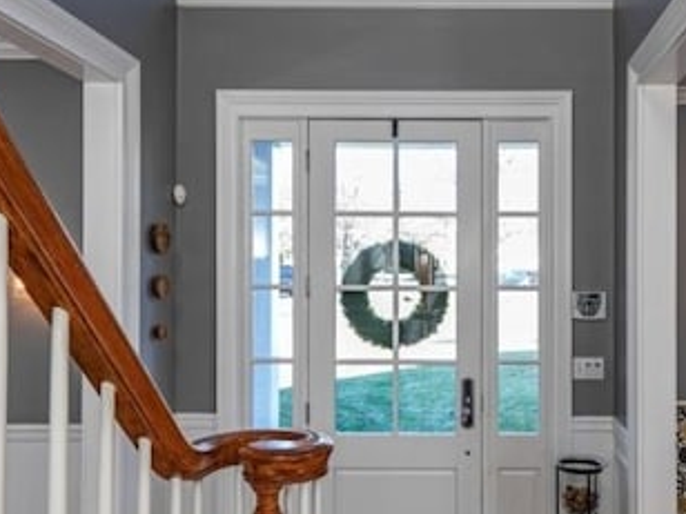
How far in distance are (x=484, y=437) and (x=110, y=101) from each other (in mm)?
2220

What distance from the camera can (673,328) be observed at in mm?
2902

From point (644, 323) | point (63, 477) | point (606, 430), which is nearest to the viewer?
point (63, 477)

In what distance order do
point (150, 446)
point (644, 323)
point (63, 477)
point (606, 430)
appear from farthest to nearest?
point (606, 430) → point (644, 323) → point (150, 446) → point (63, 477)

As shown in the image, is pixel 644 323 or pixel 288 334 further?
pixel 288 334

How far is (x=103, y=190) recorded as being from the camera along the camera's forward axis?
318 centimetres

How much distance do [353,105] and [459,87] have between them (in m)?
0.52

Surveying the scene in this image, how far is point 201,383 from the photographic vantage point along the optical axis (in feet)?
12.3

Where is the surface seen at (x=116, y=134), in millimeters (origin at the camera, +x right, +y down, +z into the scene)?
(-880, -476, 3212)

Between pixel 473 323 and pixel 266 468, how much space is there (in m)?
2.42

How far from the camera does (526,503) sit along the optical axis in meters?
3.56

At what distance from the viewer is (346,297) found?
12.4 feet

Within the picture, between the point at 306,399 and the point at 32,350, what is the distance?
1215 mm

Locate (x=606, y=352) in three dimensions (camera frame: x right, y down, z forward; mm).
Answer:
(1246, 452, 3466)

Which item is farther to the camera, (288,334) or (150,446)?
(288,334)

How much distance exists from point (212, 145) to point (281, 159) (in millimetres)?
330

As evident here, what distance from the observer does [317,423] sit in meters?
3.74

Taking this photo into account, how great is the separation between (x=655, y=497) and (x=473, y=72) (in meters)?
2.11

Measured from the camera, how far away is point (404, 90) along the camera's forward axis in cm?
373

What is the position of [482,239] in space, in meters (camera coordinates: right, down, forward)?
(0.68, -0.08, 3.69)

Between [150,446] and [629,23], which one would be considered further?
[629,23]

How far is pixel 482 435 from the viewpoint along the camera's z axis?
3627 millimetres

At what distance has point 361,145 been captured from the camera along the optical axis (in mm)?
3811
